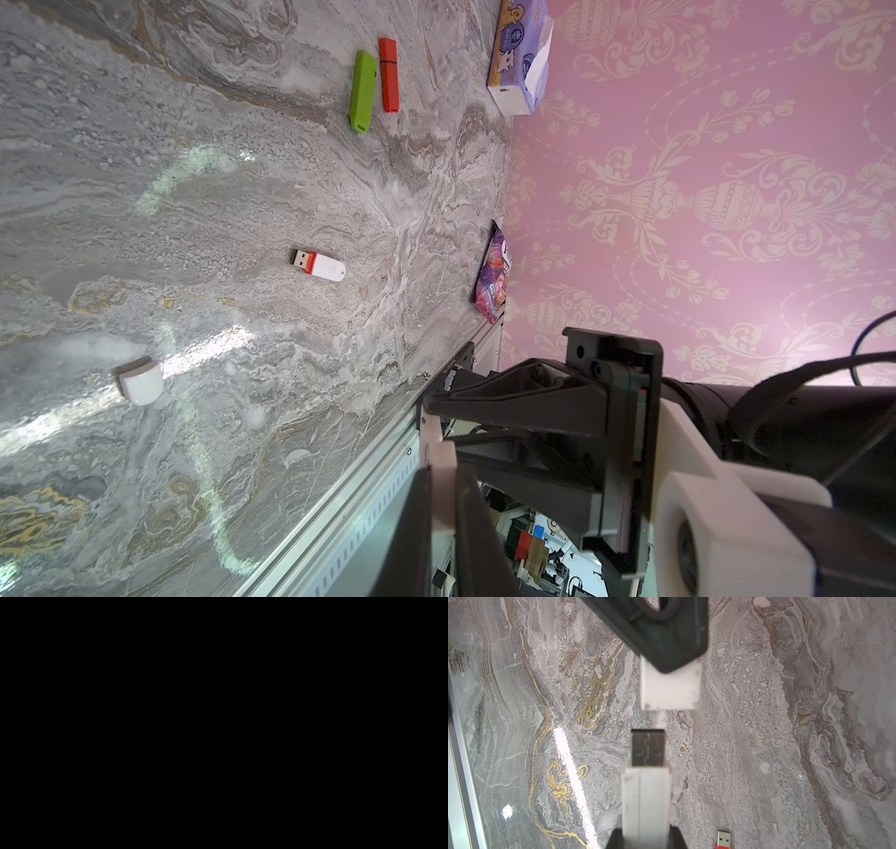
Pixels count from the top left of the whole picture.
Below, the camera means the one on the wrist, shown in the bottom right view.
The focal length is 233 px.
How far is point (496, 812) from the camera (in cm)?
26.4
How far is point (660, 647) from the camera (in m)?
0.062
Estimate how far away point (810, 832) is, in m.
0.223
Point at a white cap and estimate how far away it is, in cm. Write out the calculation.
Location: (669, 688)
Edge pixels: (639, 683), (700, 683)
Span in pixels = 700 - 639 = 61 px
Physical span: about 1.8 cm
Depth = focal length * physical span / span in pixels = 233 * 1.8 / 61 = 6.9 cm
